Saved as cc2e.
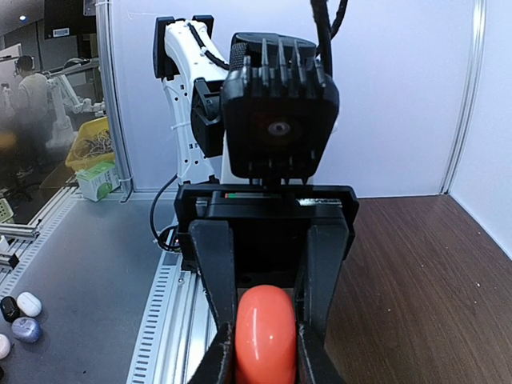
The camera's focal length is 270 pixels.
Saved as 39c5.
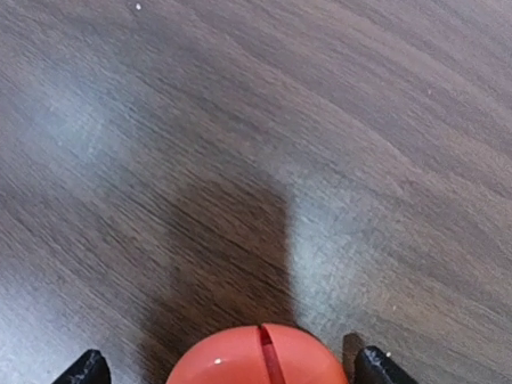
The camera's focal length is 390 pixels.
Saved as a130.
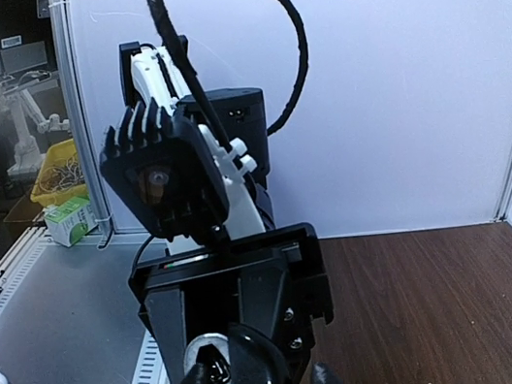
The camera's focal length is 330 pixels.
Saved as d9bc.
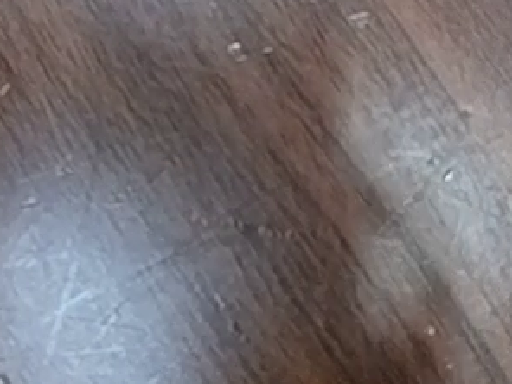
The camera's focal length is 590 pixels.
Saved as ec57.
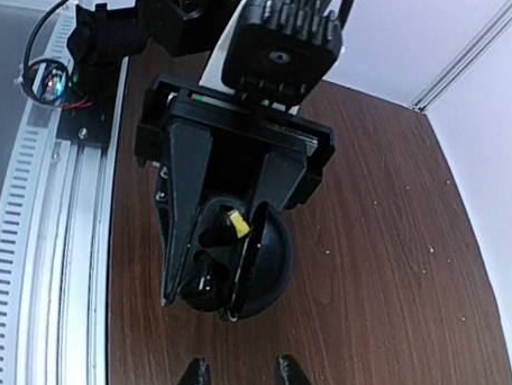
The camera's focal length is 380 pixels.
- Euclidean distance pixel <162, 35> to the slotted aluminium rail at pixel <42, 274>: 263 mm
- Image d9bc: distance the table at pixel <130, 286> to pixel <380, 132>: 43 mm
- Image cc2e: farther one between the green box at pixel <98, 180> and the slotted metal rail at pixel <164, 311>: the green box
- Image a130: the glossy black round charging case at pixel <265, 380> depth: 89 mm
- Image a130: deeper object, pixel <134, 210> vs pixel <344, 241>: pixel <344, 241>
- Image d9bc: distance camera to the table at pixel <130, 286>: 86 mm
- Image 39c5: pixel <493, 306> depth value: 111 mm
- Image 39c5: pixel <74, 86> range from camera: 124 mm
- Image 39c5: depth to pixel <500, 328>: 110 mm
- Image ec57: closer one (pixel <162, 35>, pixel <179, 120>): pixel <179, 120>
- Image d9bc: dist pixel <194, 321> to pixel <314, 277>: 19 mm
